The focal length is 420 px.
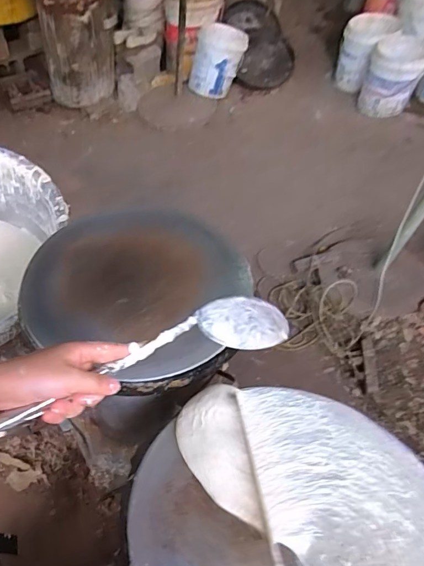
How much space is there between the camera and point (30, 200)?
1.029 meters

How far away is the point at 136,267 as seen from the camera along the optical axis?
2.296 feet

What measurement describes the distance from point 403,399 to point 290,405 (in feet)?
3.688

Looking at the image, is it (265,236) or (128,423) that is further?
(265,236)

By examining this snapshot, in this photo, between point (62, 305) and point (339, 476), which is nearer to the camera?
point (339, 476)

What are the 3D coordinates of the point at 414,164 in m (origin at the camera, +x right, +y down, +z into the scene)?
(0.857, -0.468, 2.381)

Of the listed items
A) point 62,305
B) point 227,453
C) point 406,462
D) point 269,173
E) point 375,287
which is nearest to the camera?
point 227,453

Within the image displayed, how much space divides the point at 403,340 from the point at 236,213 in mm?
905

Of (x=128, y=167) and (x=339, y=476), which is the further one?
(x=128, y=167)

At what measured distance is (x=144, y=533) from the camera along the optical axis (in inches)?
16.83

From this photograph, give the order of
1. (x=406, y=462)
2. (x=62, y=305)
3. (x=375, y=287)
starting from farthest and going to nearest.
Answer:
(x=375, y=287) → (x=62, y=305) → (x=406, y=462)

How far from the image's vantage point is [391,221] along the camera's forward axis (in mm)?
2069

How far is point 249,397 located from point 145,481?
18.3cm

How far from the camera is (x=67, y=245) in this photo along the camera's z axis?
70.4cm

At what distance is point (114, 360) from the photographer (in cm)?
39.4

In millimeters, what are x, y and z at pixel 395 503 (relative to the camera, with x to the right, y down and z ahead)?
(211, 262, 503)

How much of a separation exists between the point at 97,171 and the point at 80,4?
716 millimetres

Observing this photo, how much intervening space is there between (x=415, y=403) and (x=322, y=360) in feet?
1.038

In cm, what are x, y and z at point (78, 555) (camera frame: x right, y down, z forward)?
(-38.3, 80.3, 103.9)

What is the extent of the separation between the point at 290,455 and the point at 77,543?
3.014ft

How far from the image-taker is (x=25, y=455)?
1.210 m

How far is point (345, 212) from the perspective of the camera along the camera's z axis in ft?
7.034

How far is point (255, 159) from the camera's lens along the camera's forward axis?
95.28 inches
